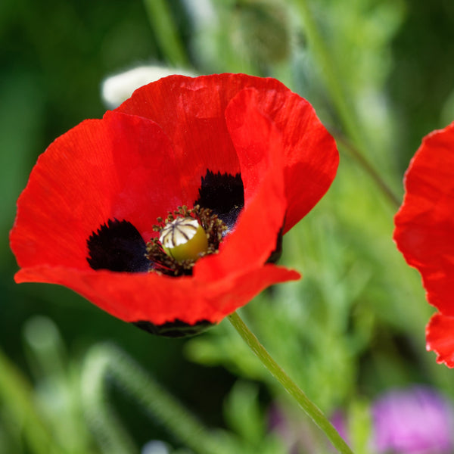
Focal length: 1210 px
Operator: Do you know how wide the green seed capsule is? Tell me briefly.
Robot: Best guess: 0.4 inches.
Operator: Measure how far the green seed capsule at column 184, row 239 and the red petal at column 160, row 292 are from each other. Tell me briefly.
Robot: approx 1.9 inches
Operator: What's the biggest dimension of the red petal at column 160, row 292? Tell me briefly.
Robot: 2.1 inches.
